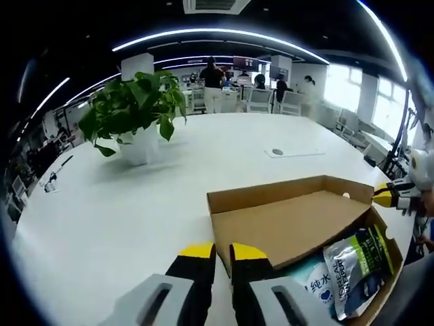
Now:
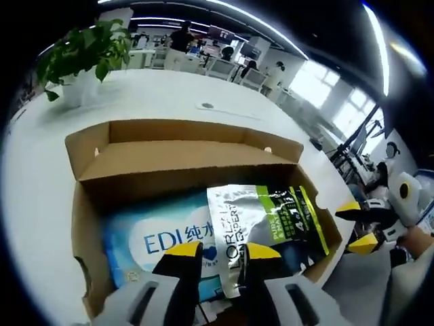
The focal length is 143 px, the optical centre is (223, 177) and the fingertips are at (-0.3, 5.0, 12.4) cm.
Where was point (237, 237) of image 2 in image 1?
[344, 280]
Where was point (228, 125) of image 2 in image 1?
[310, 177]
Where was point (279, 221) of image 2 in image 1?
[365, 260]
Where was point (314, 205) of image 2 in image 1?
[384, 237]
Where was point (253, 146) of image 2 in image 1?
[332, 192]
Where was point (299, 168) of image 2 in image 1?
[373, 209]
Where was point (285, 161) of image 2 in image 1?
[363, 207]
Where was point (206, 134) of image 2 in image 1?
[295, 190]
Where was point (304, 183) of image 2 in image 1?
[377, 221]
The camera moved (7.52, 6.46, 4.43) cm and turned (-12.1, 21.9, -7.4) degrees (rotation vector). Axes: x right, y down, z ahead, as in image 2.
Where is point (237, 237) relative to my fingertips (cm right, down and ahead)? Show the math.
Same point in image 1: (344, 280)
Lens distortion: too large to triangulate
Depth ≈ 12.7 cm
Right of the camera ≈ 1.3 cm
Down from the camera ≈ 5.7 cm
From the fingertips = (right, down, depth) - fingertips = (1.3, 5.7, 12.7) - (-0.3, 5.0, 12.4) = (1.6, 0.7, 0.3) cm
Between the fingers? yes
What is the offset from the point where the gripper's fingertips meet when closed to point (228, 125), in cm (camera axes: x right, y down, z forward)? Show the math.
Same point in image 1: (310, 177)
Lens distortion: too large to triangulate
Depth ≈ 29.7 cm
Right of the camera ≈ 1.1 cm
Down from the camera ≈ -11.3 cm
From the fingertips = (right, down, depth) - fingertips = (1.1, -11.3, 29.7) - (-0.3, 5.0, 12.4) = (1.4, -16.3, 17.3) cm
Between the fingers? no
